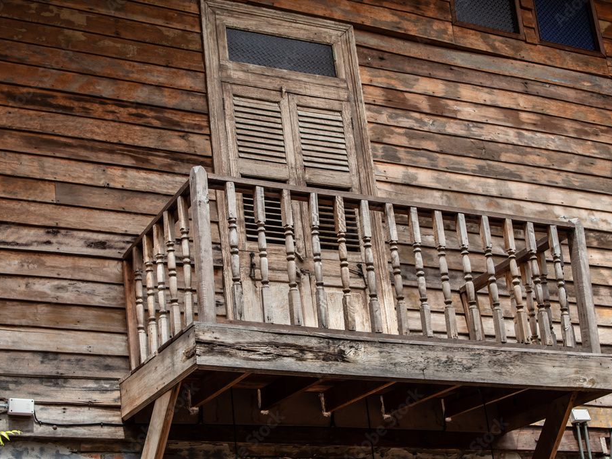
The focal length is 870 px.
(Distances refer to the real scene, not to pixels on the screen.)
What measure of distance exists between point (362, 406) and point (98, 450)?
1.84 meters

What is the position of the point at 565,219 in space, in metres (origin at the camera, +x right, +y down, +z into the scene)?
(1.86, -0.07, 6.25)

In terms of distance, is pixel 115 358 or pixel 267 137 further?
pixel 267 137

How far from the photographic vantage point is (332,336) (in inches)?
194

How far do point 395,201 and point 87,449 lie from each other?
245 cm

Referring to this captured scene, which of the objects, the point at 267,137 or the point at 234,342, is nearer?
the point at 234,342

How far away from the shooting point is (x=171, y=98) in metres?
6.55

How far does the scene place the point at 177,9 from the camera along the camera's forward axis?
6904 mm

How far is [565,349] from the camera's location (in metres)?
5.57

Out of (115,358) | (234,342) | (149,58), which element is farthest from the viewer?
(149,58)

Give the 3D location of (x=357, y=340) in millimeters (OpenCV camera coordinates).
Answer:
(297, 637, 5018)

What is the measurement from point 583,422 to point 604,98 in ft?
10.8

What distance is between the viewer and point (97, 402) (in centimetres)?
541

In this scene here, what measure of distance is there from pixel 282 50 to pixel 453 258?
2.20 m

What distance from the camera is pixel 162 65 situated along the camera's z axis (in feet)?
21.8

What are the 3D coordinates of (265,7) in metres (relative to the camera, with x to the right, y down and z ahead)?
(-0.33, -1.85, 7.22)

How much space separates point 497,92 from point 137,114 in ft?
11.0

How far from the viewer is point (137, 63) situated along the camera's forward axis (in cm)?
656

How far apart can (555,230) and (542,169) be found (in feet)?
6.45

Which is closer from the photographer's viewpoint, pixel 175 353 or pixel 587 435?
pixel 175 353

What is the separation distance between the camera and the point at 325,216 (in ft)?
21.6

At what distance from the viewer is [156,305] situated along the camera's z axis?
19.8 feet

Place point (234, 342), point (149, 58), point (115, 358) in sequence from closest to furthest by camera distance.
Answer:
point (234, 342) → point (115, 358) → point (149, 58)
